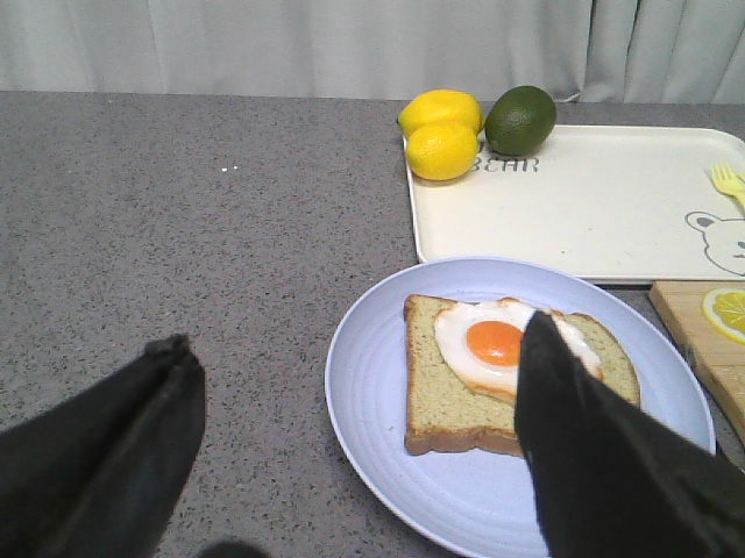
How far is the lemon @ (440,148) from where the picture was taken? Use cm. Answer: Roughly 54.1 cm.
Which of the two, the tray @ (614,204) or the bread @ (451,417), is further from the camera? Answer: The tray.
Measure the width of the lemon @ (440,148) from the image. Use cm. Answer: Roughly 7.0 cm.
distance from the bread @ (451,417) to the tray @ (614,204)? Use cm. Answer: Roughly 32.4 cm.
